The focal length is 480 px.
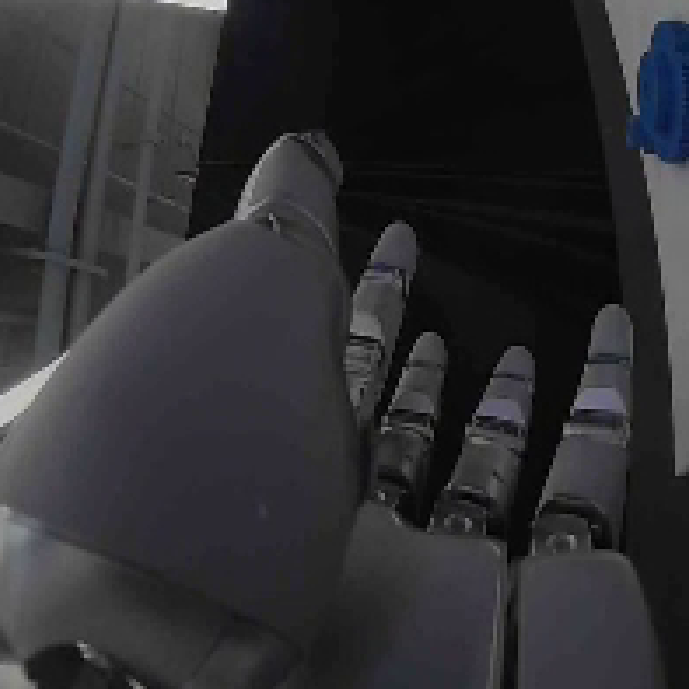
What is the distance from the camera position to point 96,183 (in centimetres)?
178.7

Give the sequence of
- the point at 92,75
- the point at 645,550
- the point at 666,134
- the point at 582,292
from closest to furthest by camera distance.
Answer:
the point at 666,134 < the point at 645,550 < the point at 582,292 < the point at 92,75

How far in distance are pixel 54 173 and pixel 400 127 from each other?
1.672 metres

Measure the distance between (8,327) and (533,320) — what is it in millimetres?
2168

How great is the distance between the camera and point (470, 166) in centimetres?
116.0

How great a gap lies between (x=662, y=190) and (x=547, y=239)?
78.5 cm

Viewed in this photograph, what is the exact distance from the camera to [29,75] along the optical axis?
168.2cm

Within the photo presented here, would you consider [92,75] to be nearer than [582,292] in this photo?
No

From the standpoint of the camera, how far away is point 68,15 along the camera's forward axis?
175.1 centimetres

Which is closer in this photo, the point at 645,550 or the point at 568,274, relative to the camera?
the point at 645,550

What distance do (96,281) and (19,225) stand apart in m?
0.414

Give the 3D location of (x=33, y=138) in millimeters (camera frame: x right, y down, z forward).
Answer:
(-1428, -719, 1758)

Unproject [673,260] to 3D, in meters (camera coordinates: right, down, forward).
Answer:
(0.187, -0.027, 0.236)

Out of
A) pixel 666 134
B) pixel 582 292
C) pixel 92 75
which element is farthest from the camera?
pixel 92 75

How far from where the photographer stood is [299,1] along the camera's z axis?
118.8 cm

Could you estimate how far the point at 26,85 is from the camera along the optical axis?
168.0 cm

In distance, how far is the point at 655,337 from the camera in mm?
275

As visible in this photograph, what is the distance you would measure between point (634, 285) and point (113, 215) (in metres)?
2.074

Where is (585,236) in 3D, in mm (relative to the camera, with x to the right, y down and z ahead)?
(528, -164, 961)

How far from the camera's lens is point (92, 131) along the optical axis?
5.725ft

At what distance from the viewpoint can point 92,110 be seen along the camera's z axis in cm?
171.8

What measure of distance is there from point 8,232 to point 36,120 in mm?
451

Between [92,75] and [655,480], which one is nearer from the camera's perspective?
[655,480]
